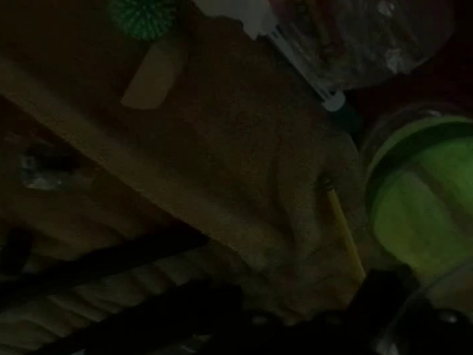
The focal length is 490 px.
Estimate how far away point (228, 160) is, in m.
0.400
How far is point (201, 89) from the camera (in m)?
0.351
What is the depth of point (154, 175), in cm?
39.8
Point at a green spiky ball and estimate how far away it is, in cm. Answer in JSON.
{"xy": [144, 19], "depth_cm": 28.7}
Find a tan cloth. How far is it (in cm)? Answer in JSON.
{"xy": [222, 156], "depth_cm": 39.6}
